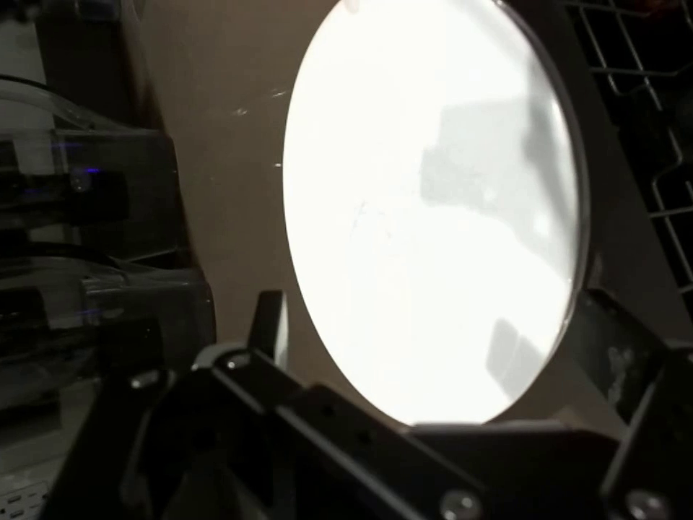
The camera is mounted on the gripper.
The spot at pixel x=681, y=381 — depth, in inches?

Estimated at 4.1 inches.

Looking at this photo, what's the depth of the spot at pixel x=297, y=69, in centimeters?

Close to 34.3 centimeters.

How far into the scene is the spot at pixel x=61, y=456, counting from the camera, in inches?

Around 24.9 inches.

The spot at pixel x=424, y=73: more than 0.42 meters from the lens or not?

No.

